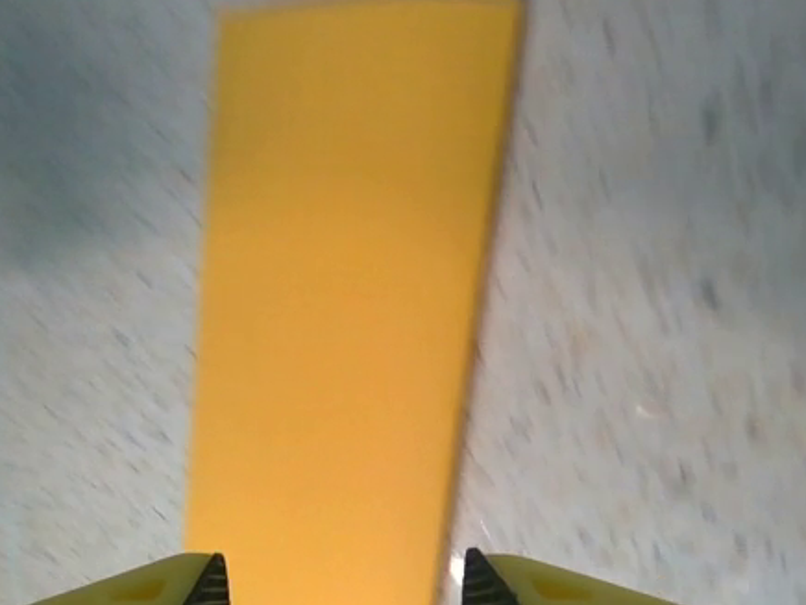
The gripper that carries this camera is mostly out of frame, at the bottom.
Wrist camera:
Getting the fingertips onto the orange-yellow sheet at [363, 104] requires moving 0.5 cm to the right, 4.1 cm up and 11.4 cm forward.
